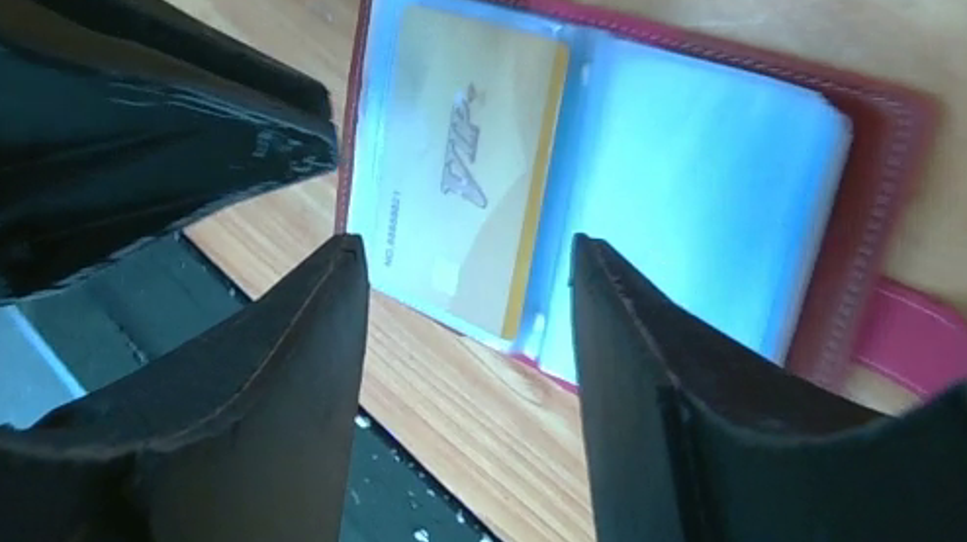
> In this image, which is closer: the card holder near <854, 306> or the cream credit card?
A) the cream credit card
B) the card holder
B) the card holder
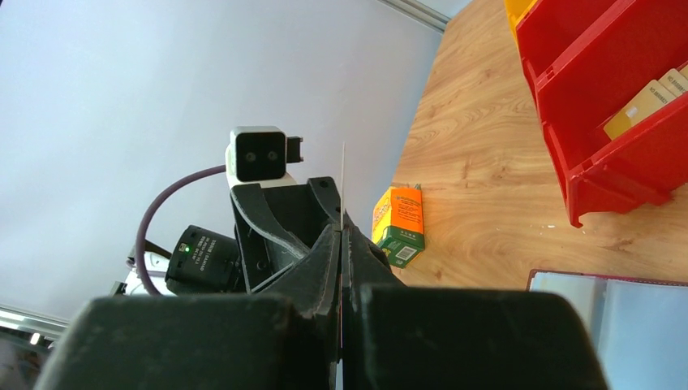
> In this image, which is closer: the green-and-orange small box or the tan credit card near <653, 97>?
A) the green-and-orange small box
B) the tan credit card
B) the tan credit card
